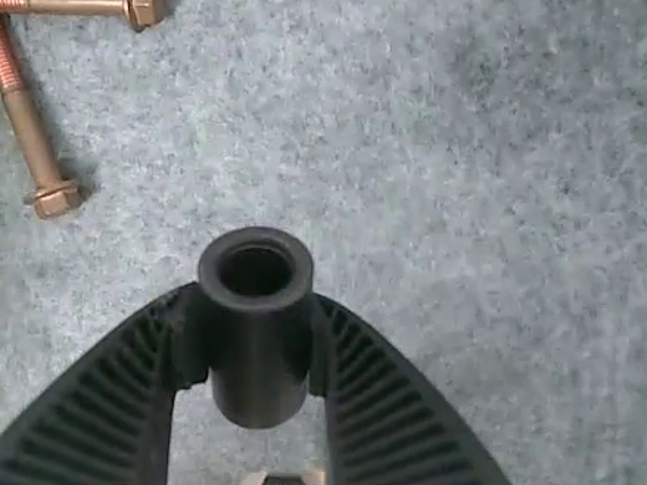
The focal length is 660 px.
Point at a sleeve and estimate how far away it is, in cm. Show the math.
Pixel: (257, 384)
Edge pixels: (200, 332), (313, 323)
Size in pixels = √((313 - 200)² + (332 - 323)²) = 113 px
Physical size ≈ 2.0 cm
Depth = focal length · physical size / size in pixels = 660 · 2.0 / 113 = 11.7 cm
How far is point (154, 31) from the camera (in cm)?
23.6
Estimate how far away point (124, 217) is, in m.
0.244
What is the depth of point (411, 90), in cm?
23.3
